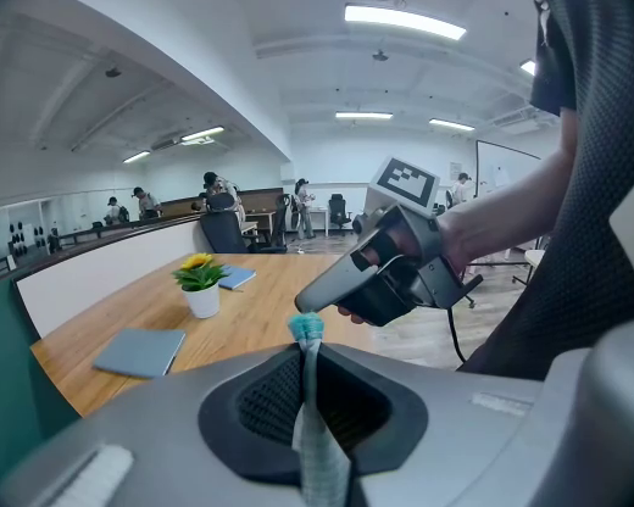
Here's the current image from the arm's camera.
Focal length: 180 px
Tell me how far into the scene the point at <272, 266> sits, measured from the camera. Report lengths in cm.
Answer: 86.0 cm
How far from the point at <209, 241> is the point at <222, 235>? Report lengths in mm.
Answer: 141 mm
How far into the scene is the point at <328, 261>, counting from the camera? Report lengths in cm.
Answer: 91.9 cm
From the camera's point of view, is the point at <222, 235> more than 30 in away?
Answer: yes
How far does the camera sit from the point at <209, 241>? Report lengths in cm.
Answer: 114.6 cm
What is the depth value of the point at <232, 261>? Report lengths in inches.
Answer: 36.3 in
